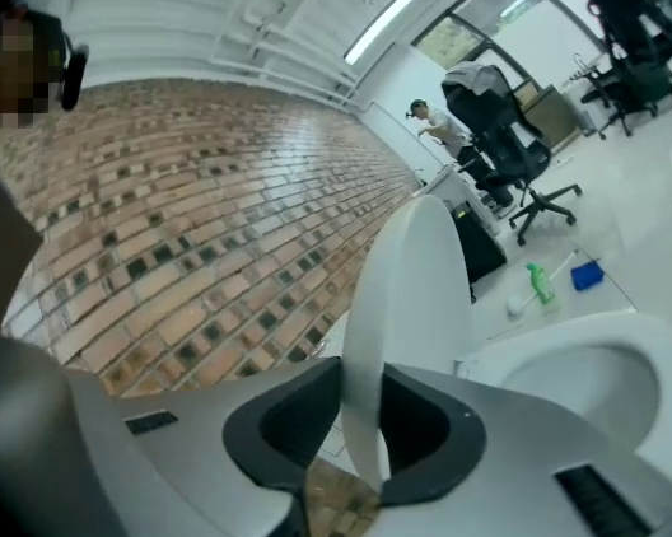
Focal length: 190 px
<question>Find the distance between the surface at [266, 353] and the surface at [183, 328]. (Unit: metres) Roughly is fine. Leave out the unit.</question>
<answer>0.20</answer>
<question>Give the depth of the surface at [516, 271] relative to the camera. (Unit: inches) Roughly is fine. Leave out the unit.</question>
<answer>36</answer>
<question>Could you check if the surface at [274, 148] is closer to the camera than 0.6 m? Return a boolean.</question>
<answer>false</answer>
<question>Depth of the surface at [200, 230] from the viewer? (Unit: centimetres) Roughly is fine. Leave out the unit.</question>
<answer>50</answer>
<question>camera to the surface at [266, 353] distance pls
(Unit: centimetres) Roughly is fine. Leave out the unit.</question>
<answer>45</answer>
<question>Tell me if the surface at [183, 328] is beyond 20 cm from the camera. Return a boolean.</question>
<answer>true</answer>
